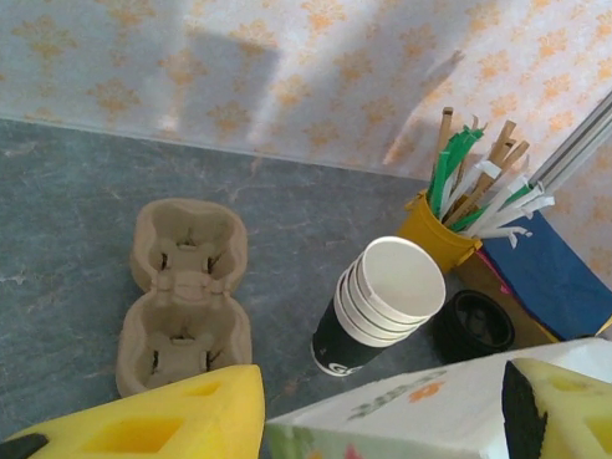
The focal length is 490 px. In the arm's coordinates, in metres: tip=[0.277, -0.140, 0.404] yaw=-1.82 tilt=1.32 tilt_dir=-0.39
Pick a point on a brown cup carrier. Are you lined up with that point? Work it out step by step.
Brown cup carrier: pixel (184, 331)
Going straight down, the gripper lands: below the picture
Offset right in the picture ≈ -0.021 m
Offset up in the picture ≈ 0.208 m
Picture right, in the arm's axes = (cos(yaw), sin(yaw)) = (cos(-1.82), sin(-1.82)) = (-0.247, -0.969)
Picture up, in the arm's axes = (-sin(yaw), cos(yaw)) = (0.969, -0.247)
Move = offset right × picture right + offset up × picture up = -0.021 × (-0.247, -0.969) + 0.208 × (0.969, -0.247) = (0.207, -0.031) m
Goal = tip + move = (0.277, -0.140) + (0.207, -0.031) = (0.484, -0.171) m
Length of the move = √(0.207² + (-0.031)²) = 0.209 m
Lined up (within 0.02 m)? 0.209 ≥ 0.02, so no
